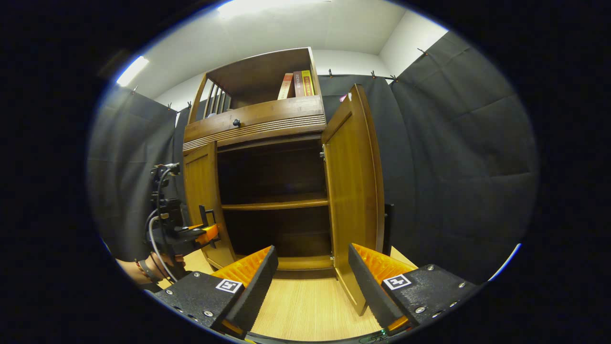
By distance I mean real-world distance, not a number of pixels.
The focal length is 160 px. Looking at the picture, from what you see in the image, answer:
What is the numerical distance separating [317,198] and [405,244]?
89.0cm

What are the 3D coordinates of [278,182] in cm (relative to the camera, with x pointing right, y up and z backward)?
(-16.1, -4.2, -83.8)

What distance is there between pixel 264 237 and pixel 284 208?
1.692 ft

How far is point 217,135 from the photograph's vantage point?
1.527 feet

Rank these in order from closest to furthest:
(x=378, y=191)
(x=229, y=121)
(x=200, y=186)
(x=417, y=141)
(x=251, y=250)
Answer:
1. (x=378, y=191)
2. (x=200, y=186)
3. (x=229, y=121)
4. (x=251, y=250)
5. (x=417, y=141)

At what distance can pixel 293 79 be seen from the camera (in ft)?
2.038

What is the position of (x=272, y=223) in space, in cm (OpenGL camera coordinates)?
(-20.8, -32.7, -86.1)

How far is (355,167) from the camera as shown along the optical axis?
22.6 centimetres

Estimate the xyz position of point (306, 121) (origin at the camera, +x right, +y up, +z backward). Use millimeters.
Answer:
(-4, 194, -452)

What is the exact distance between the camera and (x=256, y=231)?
854 mm

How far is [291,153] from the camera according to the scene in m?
0.832

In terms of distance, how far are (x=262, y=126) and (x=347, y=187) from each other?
356mm

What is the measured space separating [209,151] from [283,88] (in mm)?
512

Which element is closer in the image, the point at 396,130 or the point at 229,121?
the point at 229,121

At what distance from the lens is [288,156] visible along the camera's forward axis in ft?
2.736

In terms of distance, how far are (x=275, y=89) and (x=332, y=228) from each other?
3.268 feet

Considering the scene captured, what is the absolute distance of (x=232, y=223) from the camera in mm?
804

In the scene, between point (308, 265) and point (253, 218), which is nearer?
point (308, 265)

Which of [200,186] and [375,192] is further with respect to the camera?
[200,186]

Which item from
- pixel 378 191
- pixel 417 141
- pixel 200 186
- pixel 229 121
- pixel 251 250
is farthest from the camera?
pixel 417 141

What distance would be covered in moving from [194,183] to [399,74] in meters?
1.635

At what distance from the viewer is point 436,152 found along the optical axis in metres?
0.692

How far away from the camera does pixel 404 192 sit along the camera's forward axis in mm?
871
